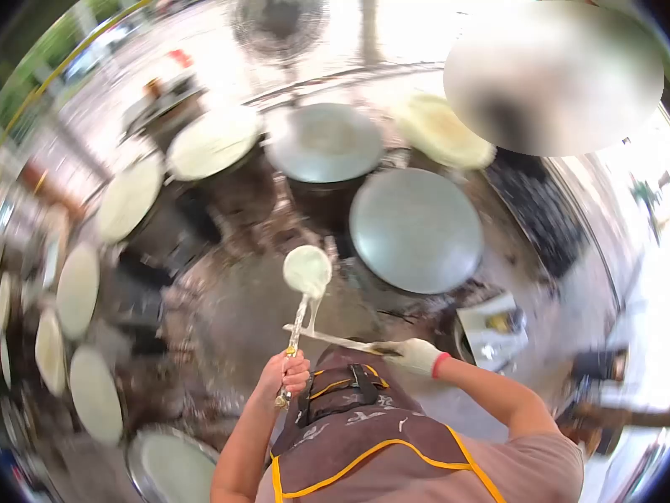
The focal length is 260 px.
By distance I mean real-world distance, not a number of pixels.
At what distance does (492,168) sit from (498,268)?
30.62 inches

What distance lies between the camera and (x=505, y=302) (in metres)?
0.940

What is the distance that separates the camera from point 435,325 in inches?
41.01

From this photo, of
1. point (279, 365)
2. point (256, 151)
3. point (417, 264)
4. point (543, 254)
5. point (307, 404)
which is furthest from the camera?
point (543, 254)

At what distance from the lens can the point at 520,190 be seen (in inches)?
64.23

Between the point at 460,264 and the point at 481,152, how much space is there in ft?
1.471

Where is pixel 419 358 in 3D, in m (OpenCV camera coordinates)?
(0.169, 0.214, 0.465)

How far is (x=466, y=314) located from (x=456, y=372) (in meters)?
0.628

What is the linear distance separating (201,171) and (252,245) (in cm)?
79.1

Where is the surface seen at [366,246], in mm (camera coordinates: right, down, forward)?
(85, -13, 699)

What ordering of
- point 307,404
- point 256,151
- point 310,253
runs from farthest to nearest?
point 256,151
point 310,253
point 307,404

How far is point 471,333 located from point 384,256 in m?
0.594

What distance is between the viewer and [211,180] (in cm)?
90.4

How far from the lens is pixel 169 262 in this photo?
106.7 cm

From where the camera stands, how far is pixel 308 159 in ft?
2.581

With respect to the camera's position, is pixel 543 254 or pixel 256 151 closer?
pixel 256 151

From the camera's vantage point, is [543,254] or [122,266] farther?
[543,254]

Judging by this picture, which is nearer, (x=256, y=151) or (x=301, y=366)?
(x=301, y=366)

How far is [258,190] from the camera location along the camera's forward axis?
1055mm

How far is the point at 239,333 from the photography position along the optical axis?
1.381 meters

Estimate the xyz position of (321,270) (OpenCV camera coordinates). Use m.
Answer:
(-0.030, 0.041, 0.563)

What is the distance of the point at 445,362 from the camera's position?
43.2 centimetres

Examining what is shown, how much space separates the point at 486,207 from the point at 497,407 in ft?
5.741
